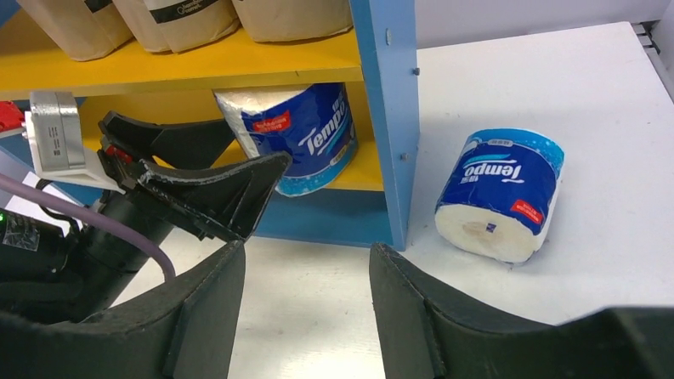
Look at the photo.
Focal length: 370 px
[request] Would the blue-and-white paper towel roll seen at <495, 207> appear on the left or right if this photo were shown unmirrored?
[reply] right
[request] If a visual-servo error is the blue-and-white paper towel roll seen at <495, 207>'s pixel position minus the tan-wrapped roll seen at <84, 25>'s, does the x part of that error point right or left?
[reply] right
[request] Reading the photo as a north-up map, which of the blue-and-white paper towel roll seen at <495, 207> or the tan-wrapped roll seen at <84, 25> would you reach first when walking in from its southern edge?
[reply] the blue-and-white paper towel roll
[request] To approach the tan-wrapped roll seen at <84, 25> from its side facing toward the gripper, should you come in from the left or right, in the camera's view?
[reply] right
